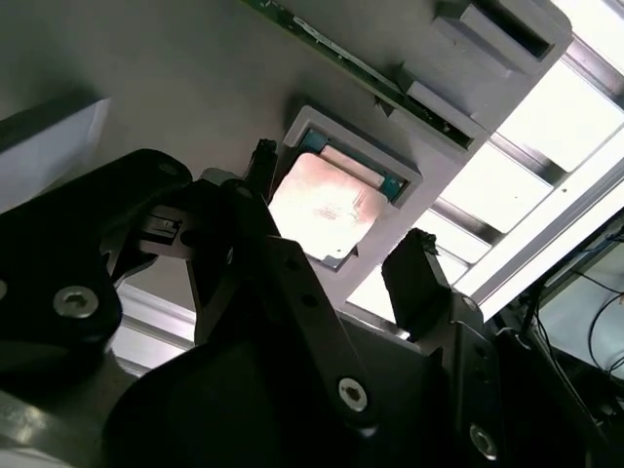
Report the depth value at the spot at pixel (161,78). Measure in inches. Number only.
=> 5.9
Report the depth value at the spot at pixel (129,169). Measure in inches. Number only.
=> 3.8
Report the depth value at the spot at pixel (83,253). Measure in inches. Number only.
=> 2.7
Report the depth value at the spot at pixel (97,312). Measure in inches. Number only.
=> 2.4
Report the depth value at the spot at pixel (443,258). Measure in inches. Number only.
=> 8.1
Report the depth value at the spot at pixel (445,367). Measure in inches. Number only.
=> 3.4
